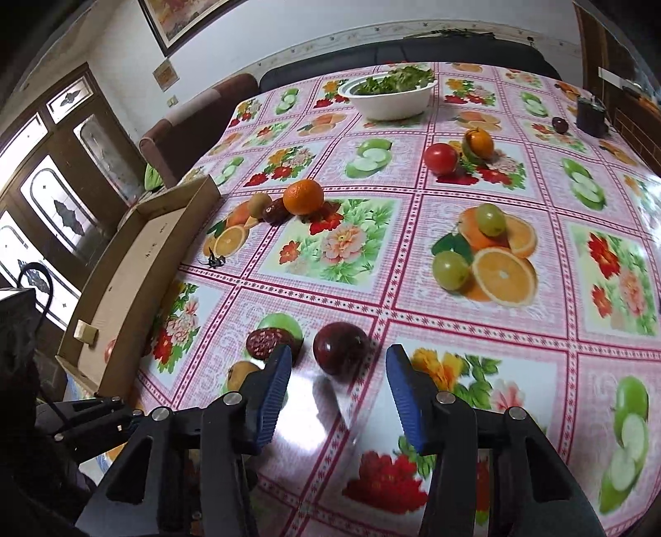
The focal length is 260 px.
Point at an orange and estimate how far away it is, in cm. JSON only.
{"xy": [304, 196], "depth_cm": 20.4}
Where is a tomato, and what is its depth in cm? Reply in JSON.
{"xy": [441, 157], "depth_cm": 19.3}
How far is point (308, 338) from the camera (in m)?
0.155
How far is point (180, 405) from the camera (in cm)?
14.8
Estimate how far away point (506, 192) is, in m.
0.176
